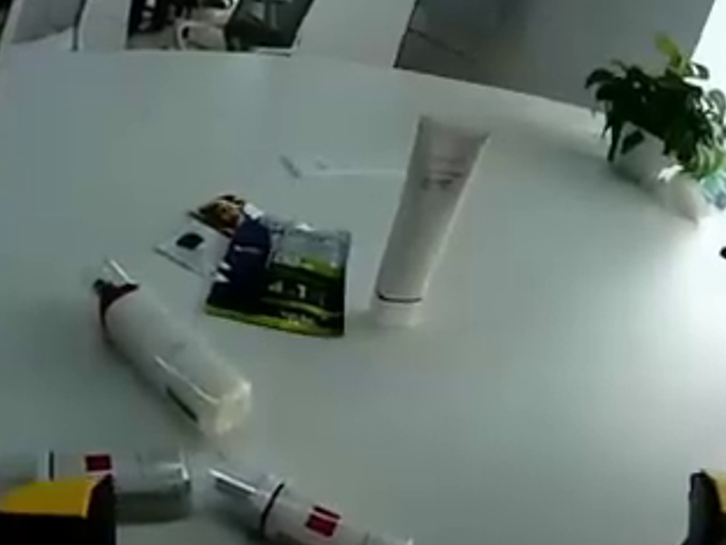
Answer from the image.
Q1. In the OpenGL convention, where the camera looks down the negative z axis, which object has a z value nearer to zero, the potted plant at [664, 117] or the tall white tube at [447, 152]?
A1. the tall white tube

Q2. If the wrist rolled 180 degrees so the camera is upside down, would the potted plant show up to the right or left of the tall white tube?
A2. left

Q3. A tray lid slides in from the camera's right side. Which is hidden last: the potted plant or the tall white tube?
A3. the tall white tube

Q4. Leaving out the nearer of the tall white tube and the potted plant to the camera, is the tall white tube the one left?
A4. no

